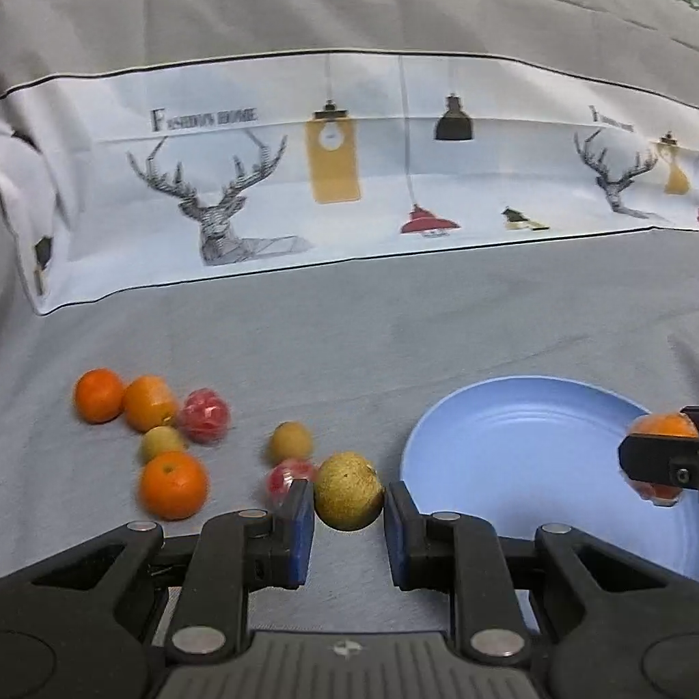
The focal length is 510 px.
### Determine whether the red fruit at column 204, row 417 is narrower than 8 centimeters.
yes

### What distance separates the red fruit at column 204, row 417 from the camera? [centimeters]
around 30.4 centimeters

### whats closer to the camera the small yellow-green fruit at column 292, row 442 or the orange at column 174, row 485
the orange

